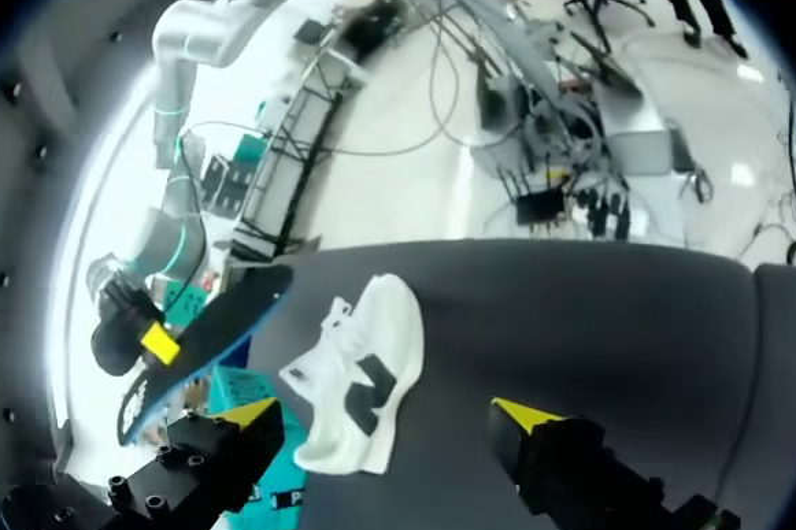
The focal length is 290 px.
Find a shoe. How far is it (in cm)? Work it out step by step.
Location: (363, 366)
Opposite edges: (303, 356), (406, 393)
Span in the image = √((406 - 303)² + (393 - 356)²) = 109 px
Real span ≈ 14.0 cm
Depth = focal length · real span / span in the image = 290 · 14.0 / 109 = 37.2 cm
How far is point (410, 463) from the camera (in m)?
0.334
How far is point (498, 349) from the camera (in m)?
0.294
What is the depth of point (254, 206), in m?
2.949
